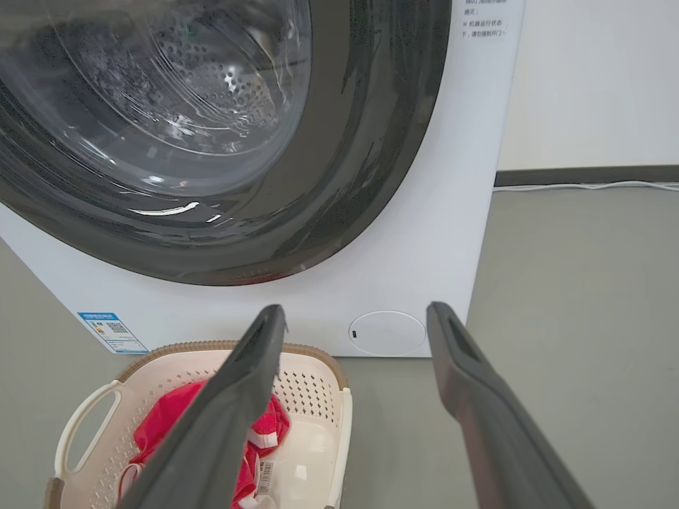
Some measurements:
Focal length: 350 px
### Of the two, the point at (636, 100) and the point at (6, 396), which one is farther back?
The point at (636, 100)

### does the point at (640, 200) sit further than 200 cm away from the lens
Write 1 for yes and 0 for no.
0

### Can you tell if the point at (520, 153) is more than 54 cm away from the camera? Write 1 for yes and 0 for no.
1

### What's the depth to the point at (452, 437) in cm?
44.8 cm

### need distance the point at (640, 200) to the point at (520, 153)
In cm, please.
28.7 cm

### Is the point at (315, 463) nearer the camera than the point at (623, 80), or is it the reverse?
The point at (315, 463)

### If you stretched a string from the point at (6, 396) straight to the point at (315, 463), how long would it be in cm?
59.0 cm

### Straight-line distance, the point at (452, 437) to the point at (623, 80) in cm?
81.3 cm

